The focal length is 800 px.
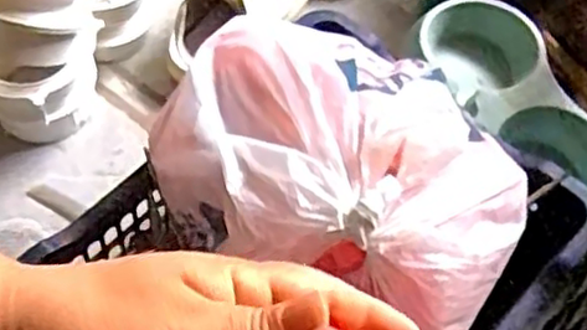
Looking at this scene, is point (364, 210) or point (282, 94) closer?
point (364, 210)

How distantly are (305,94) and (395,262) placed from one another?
141 mm

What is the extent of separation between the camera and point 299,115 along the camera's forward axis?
564 mm

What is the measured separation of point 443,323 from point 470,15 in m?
0.489

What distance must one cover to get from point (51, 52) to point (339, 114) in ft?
1.169

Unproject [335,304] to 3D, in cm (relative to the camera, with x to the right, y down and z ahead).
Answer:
(1.4, 5.0, 29.2)

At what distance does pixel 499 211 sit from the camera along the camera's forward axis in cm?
57.2

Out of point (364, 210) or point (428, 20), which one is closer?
point (364, 210)

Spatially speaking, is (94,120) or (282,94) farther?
(94,120)

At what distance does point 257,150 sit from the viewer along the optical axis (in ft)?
1.774

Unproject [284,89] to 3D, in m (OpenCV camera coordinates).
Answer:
(-0.007, -0.054, 0.579)

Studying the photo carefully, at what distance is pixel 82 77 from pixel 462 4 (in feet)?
1.434

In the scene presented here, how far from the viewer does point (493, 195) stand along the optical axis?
1.859ft

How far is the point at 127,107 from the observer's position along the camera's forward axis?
3.174ft

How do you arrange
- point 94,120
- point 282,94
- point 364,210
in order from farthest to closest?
1. point 94,120
2. point 282,94
3. point 364,210

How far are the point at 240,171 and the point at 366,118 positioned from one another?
0.308ft

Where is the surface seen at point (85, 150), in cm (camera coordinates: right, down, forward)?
(-24.2, -1.6, 91.0)

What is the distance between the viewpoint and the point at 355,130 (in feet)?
1.780

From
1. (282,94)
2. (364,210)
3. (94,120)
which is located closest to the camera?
(364,210)

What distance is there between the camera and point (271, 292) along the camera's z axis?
28.6cm

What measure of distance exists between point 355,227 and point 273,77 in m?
0.140

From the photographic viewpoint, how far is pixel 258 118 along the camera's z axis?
0.612 metres

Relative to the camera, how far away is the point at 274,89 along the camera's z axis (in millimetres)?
577
